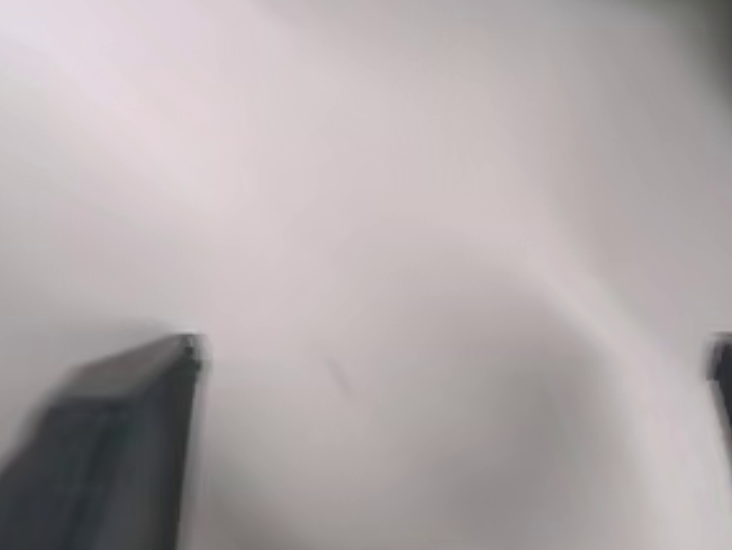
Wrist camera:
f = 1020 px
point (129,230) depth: 11.1 cm
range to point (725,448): 12.2 cm
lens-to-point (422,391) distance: 11.5 cm
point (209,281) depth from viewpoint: 11.2 cm
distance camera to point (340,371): 11.3 cm
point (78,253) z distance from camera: 10.8 cm
